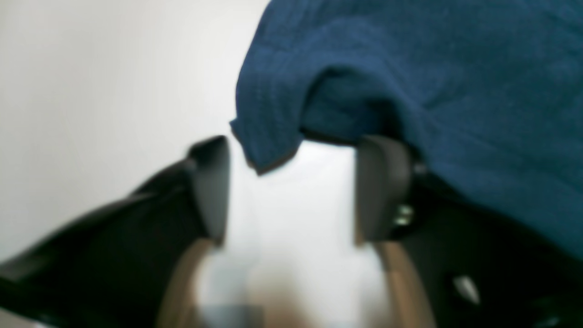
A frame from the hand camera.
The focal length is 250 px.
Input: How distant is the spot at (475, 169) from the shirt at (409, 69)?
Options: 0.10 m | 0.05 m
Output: 0.05 m
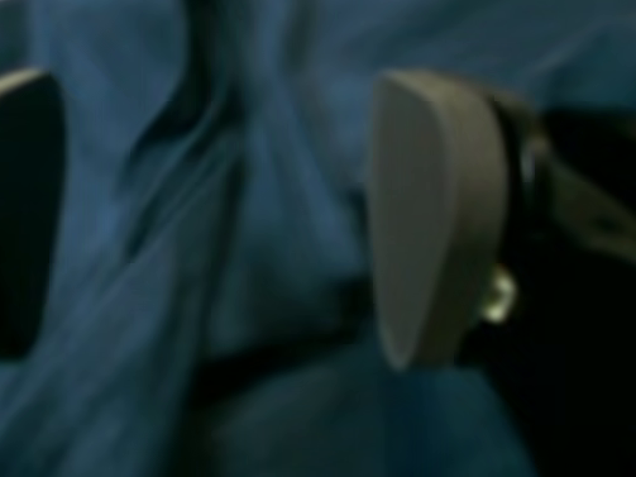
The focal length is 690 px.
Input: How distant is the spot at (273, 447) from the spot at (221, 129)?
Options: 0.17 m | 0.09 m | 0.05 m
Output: 0.09 m
